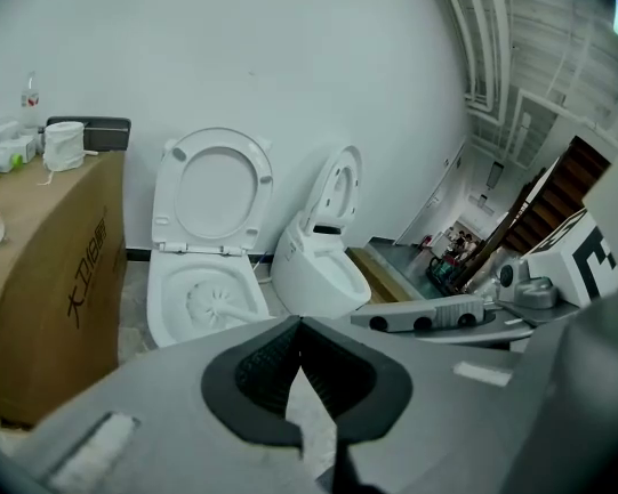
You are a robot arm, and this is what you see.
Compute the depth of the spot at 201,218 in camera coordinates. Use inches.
18.9
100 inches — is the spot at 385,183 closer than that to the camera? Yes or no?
yes
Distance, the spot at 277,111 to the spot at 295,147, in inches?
8.2
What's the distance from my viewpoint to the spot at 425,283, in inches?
91.0
